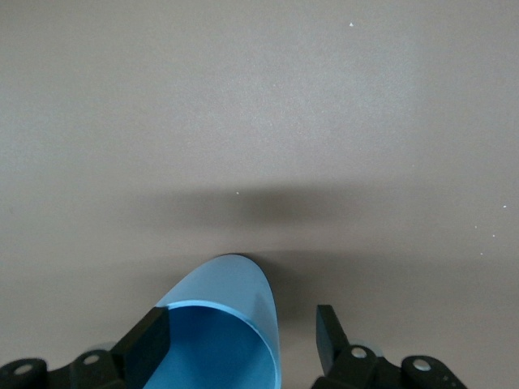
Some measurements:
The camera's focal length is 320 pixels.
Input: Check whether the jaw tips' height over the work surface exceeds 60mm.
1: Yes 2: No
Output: 1: Yes
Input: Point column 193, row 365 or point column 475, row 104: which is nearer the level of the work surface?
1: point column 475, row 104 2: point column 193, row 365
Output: 1: point column 475, row 104
